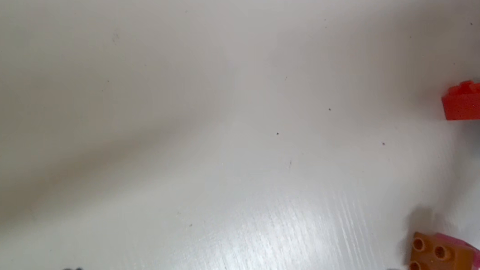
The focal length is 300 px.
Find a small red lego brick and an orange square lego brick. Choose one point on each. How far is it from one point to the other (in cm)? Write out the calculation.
Small red lego brick: pixel (473, 100), depth: about 23.2 cm
Orange square lego brick: pixel (440, 261), depth: about 21.6 cm
Offset in the image plane: about 11.4 cm
Depth offset = 23.2 - 21.6 = 1.6 cm
Total distance = sqrt(offset in the image plane^2 + depth offset^2) = sqrt(11.4^2 + 1.6^2) = 11.5 cm
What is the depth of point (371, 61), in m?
0.224
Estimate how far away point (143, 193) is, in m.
0.160
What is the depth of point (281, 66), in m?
0.195
